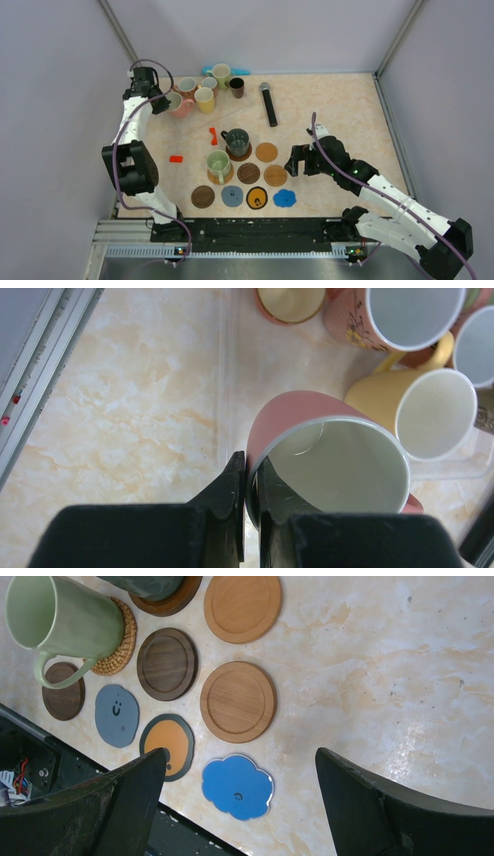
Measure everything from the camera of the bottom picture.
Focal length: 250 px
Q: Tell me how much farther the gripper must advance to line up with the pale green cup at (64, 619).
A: around 16.1 centimetres
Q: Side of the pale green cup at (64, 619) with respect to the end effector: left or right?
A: left
